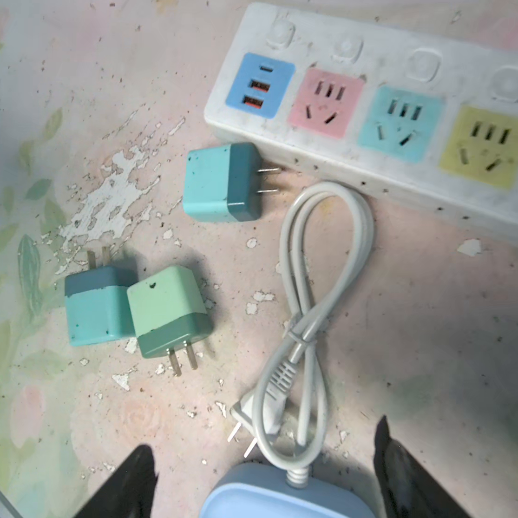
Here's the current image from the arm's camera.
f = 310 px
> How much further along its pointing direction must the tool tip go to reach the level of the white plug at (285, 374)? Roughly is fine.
~8cm
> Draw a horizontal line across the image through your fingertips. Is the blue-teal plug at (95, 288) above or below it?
above
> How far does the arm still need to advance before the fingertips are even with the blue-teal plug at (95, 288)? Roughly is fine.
~12cm
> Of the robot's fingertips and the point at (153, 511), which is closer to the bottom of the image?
the point at (153, 511)
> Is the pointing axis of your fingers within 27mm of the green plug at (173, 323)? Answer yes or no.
no
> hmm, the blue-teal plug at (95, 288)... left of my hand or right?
left
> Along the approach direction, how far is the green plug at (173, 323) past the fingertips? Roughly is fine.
~10cm
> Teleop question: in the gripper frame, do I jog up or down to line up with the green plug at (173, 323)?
down
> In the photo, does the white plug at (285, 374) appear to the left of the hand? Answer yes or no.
no
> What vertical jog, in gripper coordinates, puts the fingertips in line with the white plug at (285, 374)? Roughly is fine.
down 4cm
